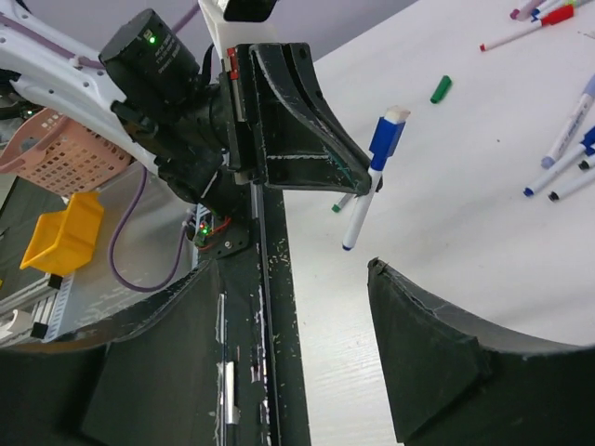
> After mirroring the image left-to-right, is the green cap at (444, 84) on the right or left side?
left
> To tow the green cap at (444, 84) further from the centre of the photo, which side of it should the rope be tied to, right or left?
right
